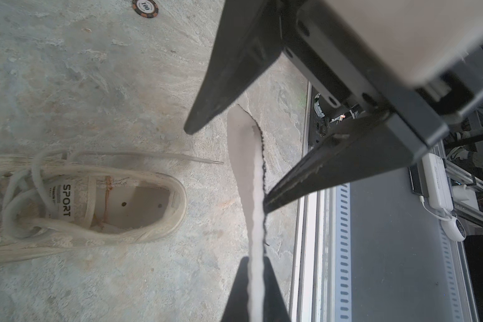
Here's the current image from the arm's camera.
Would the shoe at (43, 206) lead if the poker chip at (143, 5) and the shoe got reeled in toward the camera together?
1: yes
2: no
1
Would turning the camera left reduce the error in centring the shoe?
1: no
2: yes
2
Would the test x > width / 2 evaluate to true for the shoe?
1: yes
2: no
2
